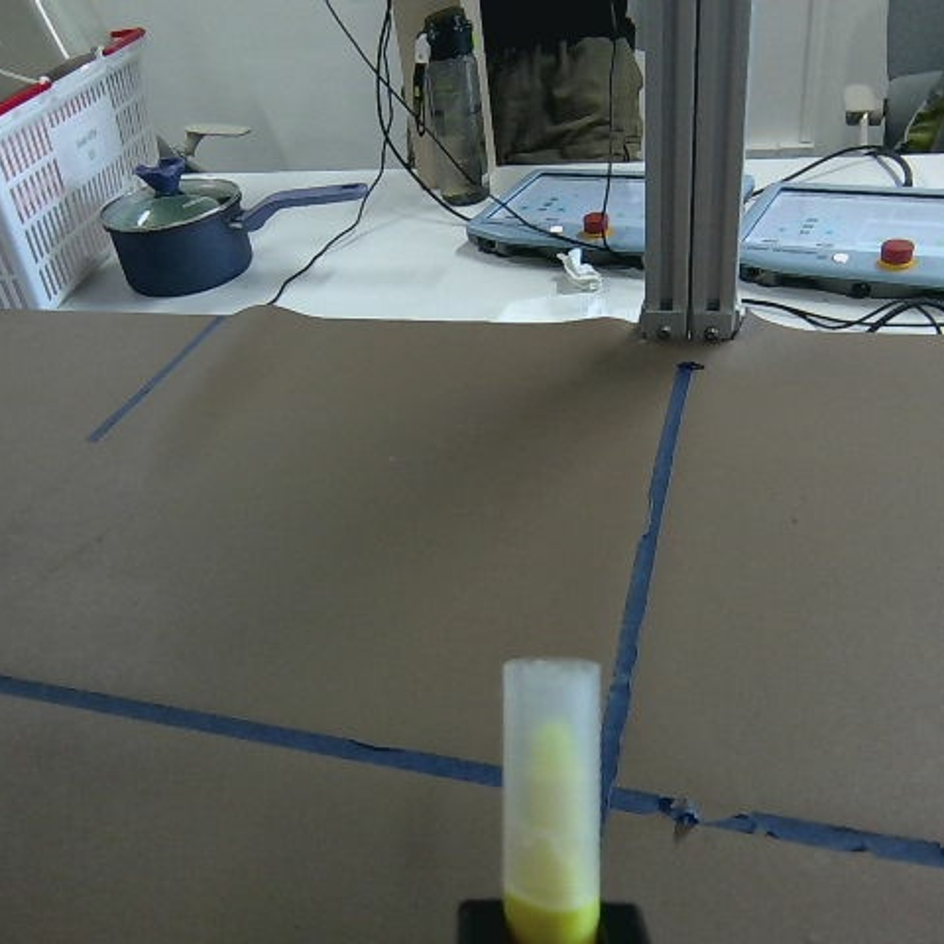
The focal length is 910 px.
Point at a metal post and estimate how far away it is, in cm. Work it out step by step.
Position in the image: (697, 38)
Edges: (647, 168), (741, 170)
Size in the image = √((741 − 647)² + (170 − 168)²) = 94 px
Physical size ≈ 5.8 cm
Distance = focal length × physical size ÷ size in the image = 910 × 5.8 ÷ 94 = 56.1 cm
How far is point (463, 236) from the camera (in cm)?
114.5
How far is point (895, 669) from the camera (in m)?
0.40
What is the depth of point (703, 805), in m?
0.36
